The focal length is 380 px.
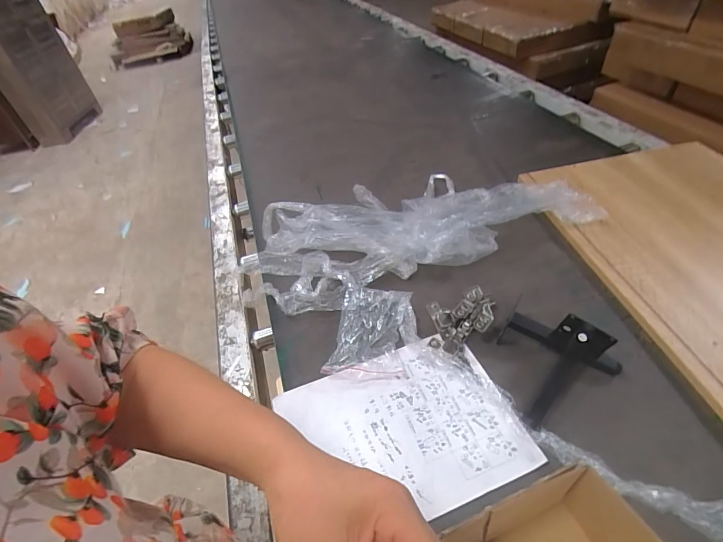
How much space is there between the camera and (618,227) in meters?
0.689

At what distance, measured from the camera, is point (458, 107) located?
4.031 feet

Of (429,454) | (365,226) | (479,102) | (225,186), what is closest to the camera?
(429,454)

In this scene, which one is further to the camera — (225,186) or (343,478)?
(225,186)

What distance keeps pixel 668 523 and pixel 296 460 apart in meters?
0.402

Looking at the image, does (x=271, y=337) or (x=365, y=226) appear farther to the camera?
(x=365, y=226)

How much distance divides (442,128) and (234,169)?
0.618 meters

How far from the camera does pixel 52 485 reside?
0.633ft

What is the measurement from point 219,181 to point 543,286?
832 mm

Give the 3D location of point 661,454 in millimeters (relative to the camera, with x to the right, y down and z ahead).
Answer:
(345, 211, 439)

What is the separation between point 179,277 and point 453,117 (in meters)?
1.792

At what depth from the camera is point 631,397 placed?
48.4 cm

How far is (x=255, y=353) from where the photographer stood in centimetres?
63.2

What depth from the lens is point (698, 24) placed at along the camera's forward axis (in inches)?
65.04

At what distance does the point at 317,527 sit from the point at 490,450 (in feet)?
1.071

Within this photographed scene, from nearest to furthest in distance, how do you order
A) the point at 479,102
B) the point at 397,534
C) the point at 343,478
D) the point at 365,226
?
the point at 397,534, the point at 343,478, the point at 365,226, the point at 479,102

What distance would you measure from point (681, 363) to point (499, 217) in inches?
12.75

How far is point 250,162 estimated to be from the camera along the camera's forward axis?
47.78 inches

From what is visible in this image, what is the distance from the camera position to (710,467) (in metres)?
0.419

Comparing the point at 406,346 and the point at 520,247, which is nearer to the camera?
the point at 406,346

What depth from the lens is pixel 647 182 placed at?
0.787 metres

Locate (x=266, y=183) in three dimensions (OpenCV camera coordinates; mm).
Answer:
(-296, -272, 1185)

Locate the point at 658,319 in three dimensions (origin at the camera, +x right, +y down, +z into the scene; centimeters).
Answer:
(42.5, 6.9, 54.6)
